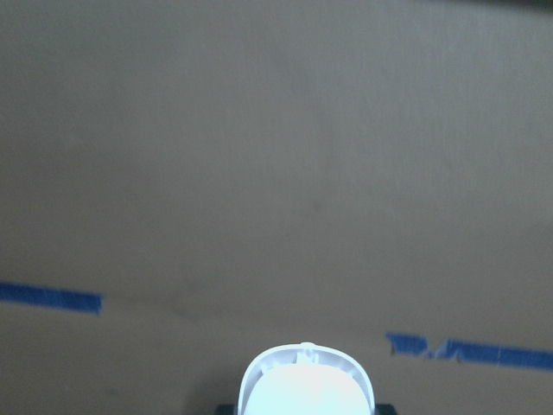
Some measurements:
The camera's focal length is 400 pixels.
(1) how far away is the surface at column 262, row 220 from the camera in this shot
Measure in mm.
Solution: 224mm
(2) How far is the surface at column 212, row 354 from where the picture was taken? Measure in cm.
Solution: 22.3cm
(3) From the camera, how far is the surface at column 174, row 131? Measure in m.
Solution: 0.222m
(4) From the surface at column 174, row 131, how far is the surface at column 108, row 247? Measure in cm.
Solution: 7.4cm
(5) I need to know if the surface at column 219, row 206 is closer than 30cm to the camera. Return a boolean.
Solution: True
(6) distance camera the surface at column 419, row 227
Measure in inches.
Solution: 8.9in
